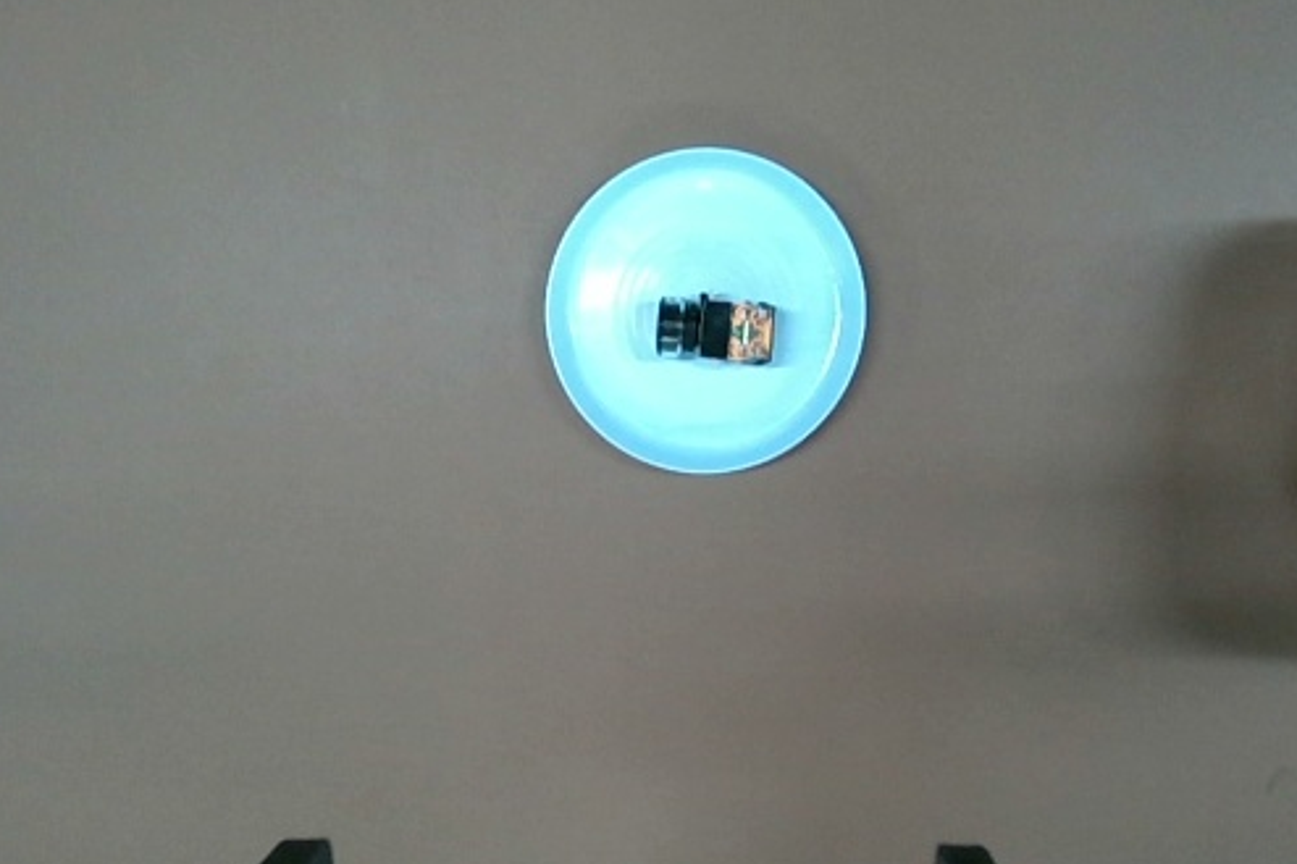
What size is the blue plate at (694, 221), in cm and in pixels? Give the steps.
Real size ≈ 18.3 cm
Edges: (706, 151), (706, 471)
Size in the image = 471 − 151 = 320 px
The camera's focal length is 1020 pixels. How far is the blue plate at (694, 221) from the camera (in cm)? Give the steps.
Distance from the camera = focal length × real size / size in the image = 1020 × 18.3 / 320 = 58.3 cm
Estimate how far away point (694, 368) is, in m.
0.606
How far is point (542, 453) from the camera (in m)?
0.625
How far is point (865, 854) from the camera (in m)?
0.652
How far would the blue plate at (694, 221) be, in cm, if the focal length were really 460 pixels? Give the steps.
Distance from the camera = focal length × real size / size in the image = 460 × 18.3 / 320 = 26.3 cm
